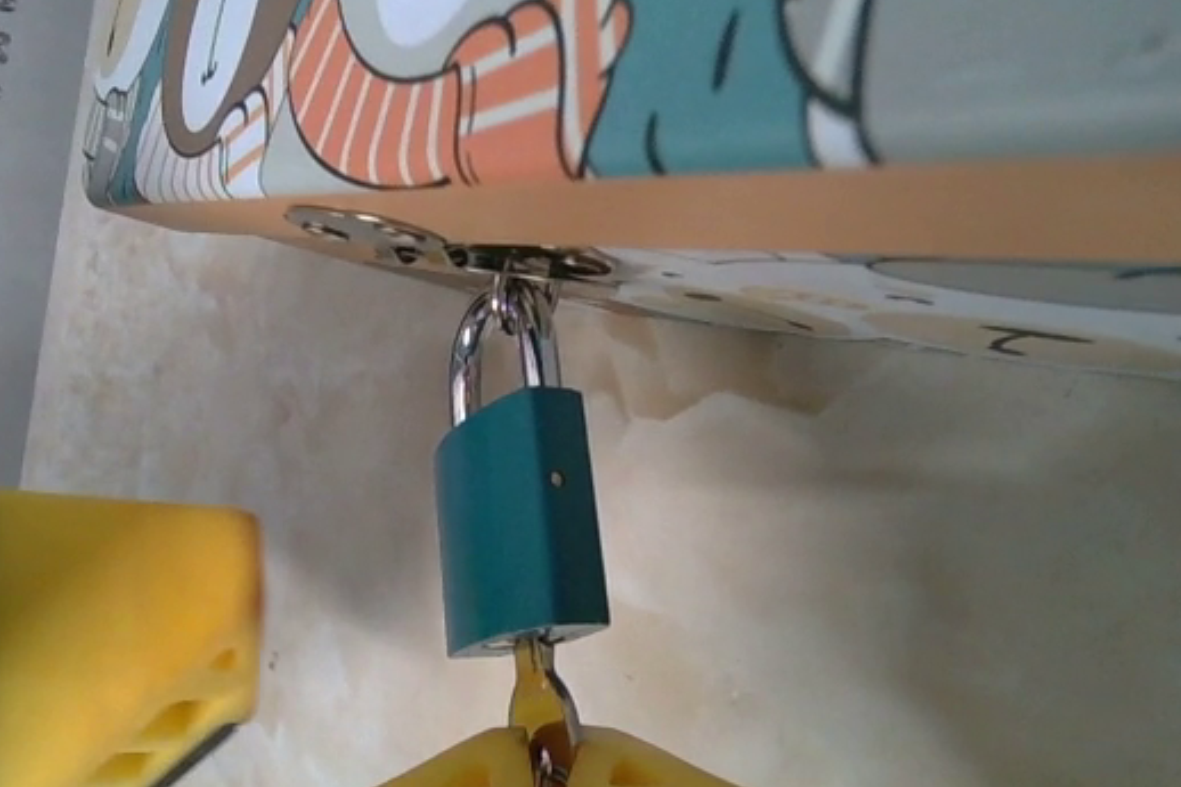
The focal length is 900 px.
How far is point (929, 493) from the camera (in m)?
0.105
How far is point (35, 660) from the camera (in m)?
0.127
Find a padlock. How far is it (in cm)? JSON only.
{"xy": [516, 475], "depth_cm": 9.0}
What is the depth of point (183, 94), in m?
0.105
